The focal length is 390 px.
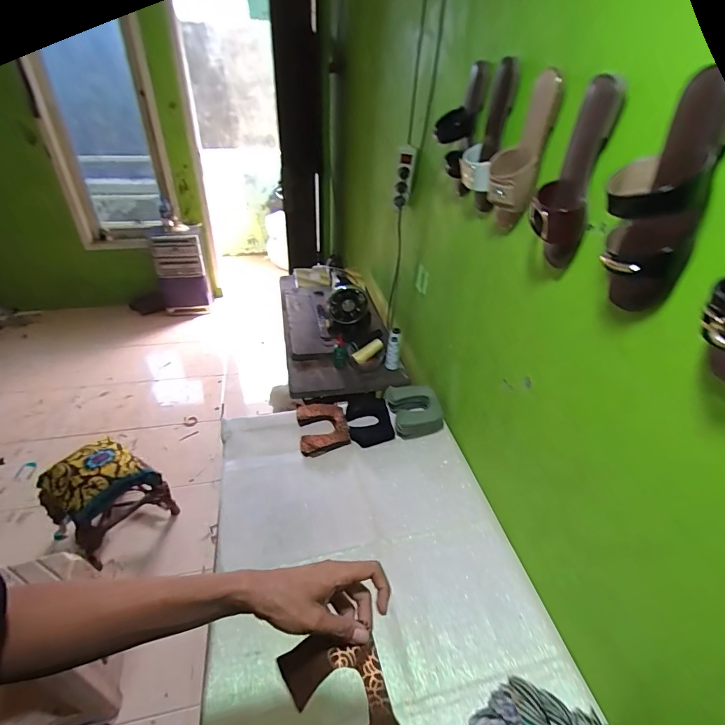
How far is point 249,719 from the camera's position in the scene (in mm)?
582

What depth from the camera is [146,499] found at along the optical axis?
4.851ft

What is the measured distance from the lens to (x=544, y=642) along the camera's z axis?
0.69 meters

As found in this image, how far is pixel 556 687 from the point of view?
0.63 m

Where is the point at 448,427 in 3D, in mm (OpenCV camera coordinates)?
(234, 177, 1065)

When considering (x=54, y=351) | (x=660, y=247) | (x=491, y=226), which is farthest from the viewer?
(x=54, y=351)

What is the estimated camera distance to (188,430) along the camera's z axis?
85.33 inches

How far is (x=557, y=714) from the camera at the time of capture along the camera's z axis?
0.56m

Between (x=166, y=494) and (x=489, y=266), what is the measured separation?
4.675 feet

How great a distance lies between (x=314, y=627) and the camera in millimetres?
375

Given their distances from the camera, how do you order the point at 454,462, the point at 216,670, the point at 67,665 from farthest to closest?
the point at 454,462 > the point at 216,670 > the point at 67,665

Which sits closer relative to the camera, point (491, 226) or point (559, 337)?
point (559, 337)

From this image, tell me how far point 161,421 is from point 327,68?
205.4cm

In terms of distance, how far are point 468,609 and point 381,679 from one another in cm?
43.2

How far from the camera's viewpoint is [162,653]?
3.906ft

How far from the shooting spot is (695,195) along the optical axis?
1.211 feet

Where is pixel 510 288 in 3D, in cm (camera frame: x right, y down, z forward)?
(29.0, -14.5, 75.9)

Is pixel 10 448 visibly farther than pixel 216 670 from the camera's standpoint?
Yes

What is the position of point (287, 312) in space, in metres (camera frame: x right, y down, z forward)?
(-0.302, -0.201, 1.564)

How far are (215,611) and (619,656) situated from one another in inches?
23.20

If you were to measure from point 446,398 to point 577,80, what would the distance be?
2.392ft

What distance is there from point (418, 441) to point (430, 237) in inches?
23.40

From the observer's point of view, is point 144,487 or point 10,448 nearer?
point 144,487
